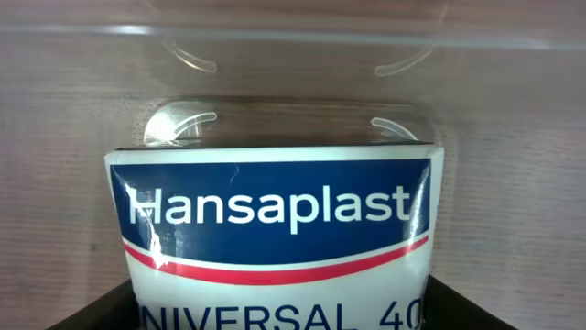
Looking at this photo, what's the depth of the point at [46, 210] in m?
0.114 m
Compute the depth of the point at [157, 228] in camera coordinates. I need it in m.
0.064 m
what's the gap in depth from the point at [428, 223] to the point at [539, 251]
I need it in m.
0.051 m
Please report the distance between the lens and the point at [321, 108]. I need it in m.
0.108 m
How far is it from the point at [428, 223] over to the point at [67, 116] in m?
0.125 m
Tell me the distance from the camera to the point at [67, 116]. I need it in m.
0.109 m
